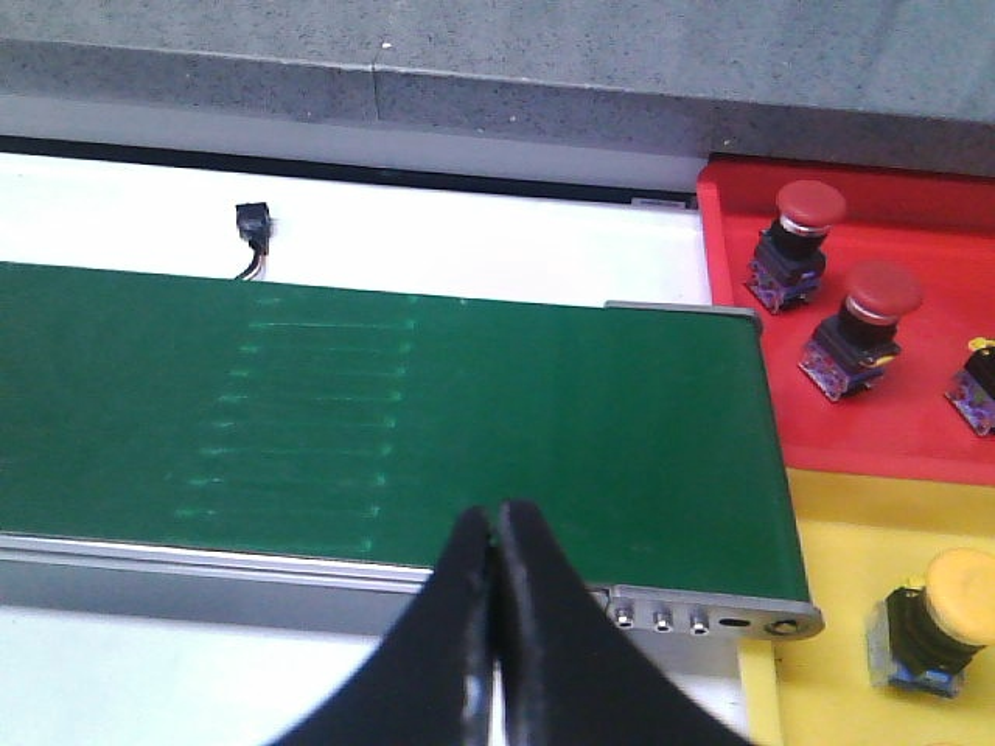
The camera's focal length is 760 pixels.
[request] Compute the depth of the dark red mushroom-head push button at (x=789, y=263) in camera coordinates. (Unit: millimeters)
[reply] 454 mm.
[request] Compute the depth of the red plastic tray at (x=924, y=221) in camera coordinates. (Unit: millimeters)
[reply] 528 mm.
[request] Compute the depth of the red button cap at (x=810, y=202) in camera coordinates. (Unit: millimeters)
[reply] 431 mm.
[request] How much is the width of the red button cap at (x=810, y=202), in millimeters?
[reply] 36 mm.
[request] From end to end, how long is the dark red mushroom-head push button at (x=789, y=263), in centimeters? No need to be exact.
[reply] 8 cm.
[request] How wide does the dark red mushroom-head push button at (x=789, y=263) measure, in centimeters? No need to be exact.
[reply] 4 cm.
